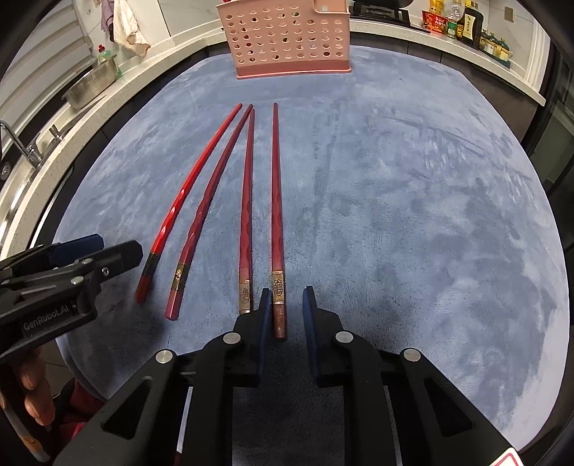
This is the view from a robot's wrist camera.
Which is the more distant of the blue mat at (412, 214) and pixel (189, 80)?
pixel (189, 80)
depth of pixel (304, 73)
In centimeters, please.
27 centimeters
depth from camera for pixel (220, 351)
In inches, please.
3 inches
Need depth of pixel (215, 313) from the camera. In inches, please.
5 inches
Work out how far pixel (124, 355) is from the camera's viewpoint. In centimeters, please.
12 centimeters
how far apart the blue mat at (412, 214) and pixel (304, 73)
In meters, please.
0.27 meters
